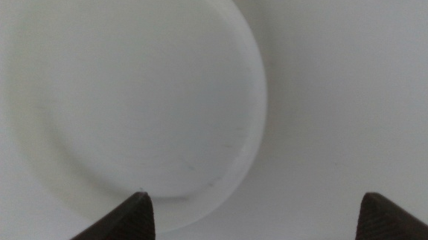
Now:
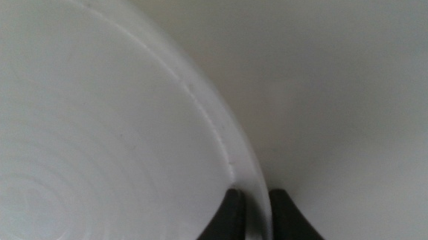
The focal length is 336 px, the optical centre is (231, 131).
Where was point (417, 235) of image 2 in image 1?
[353, 121]
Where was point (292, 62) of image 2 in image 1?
[290, 24]
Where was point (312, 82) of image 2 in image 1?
[299, 34]
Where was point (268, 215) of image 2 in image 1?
on the gripper
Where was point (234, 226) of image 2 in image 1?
on the gripper
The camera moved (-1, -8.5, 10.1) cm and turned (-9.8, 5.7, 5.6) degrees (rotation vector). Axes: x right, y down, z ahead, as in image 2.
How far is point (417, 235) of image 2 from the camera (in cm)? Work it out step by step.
Match in image 1: (353, 121)
Lens distortion: small
Without the rotation = (353, 121) rotated by (9.8, -5.7, -5.6) degrees = (314, 54)
Parallax in y = 54 - 235 = -181 px
Pixels from centre = 54 - 131 = -77 px
Depth = (focal length * move down - pixels from centre * move ahead) / parallax = (336 * (-8.5) - (-77) * 10.1) / (-181) = (-2856 - (-777.7)) / (-181) = -2078.3 / (-181) = 11.5 cm
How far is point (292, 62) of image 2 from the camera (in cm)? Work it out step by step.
Match in image 1: (290, 24)
Lens distortion: small
Without the rotation = (290, 24) rotated by (9.8, -5.7, -5.6) degrees = (245, -46)
Parallax in y = -46 - 62 = -108 px
Pixels from centre = -46 - 131 = -177 px
Depth = (focal length * move down - pixels from centre * move ahead) / parallax = (336 * (-8.5) - (-177) * 10.1) / (-108) = (-2856 - (-1787.7)) / (-108) = -1068.3 / (-108) = 9.9 cm
